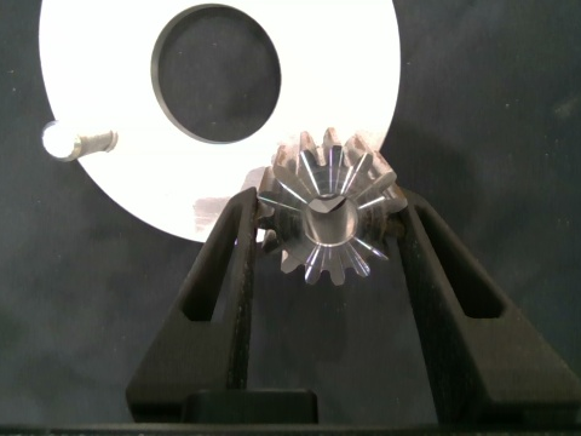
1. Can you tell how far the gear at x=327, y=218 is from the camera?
4.2 inches
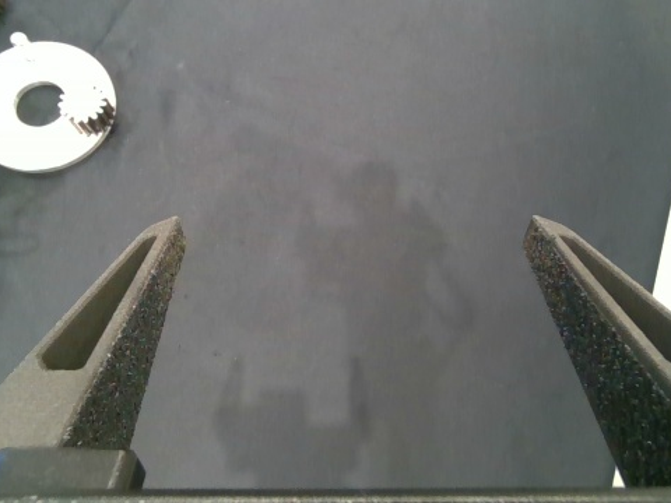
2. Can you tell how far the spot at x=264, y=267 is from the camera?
16.6 inches
